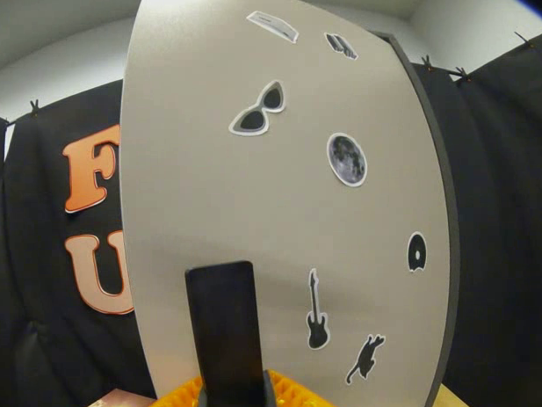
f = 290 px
> Is point [50, 128] nearer the camera than the flat black handle at [227, 348], or is it the reverse? Answer in a sentence.
From the camera's viewpoint, the closer of point [50, 128] and the flat black handle at [227, 348] is the flat black handle at [227, 348].
> Depth comparison between the shoe cabinet door at [278, 216] and point [471, 245]: which is farther? Answer in a sentence.
Of the shoe cabinet door at [278, 216] and point [471, 245], the camera is farther from point [471, 245].
> How much distance separates the camera from point [83, 192]? No need to be exact. Answer in a sentence.
The range from the camera to point [83, 192] is 0.80 m.
> Is point [177, 300] at less than 0.062 m from the camera? (yes/no)
no
> How far back from the lens is point [39, 311]? No need to be exact. Answer in a sentence.
Along the camera's viewing axis, point [39, 311] is 0.69 m out.
> Under 1.5 m from the camera, point [105, 289]? (yes/no)
yes
> Depth to point [77, 324], please. No need to be exact. Answer in a sentence.
The distance between the lens and point [77, 324] is 0.74 m.
